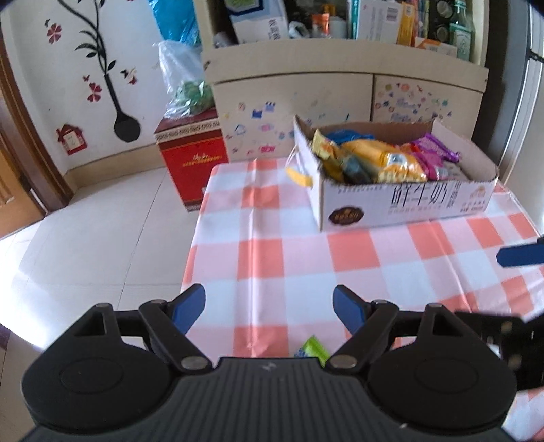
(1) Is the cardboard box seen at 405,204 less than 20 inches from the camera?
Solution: yes
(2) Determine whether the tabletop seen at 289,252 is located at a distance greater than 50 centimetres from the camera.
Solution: no
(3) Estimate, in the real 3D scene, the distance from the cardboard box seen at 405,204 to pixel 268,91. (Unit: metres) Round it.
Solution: Estimated: 0.27 metres.
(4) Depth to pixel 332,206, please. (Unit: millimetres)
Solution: That's 271 millimetres.
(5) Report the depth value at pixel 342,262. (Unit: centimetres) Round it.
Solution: Somewhere near 28 centimetres.
